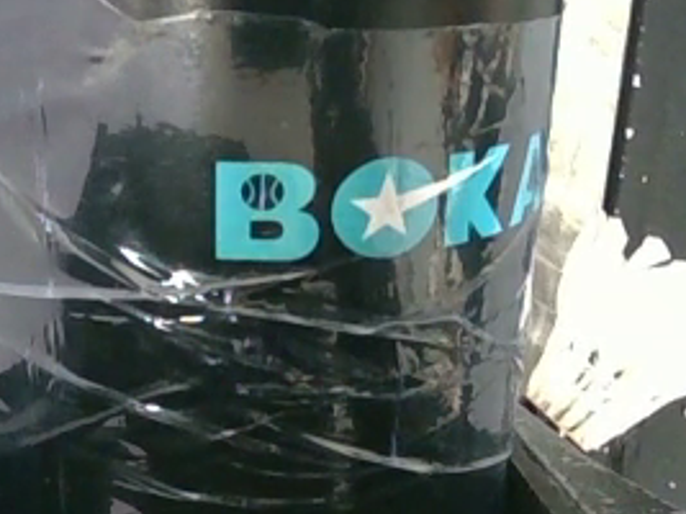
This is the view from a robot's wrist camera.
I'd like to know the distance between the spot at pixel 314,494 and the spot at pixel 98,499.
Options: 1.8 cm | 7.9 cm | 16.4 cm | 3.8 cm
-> 1.8 cm
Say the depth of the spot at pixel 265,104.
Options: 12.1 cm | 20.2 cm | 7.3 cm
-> 7.3 cm
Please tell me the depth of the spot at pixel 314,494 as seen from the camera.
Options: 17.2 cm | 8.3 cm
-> 8.3 cm
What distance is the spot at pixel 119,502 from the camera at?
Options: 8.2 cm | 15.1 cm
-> 8.2 cm
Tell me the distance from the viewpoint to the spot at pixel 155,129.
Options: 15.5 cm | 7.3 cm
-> 7.3 cm
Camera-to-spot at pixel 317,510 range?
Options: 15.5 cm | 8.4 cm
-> 8.4 cm
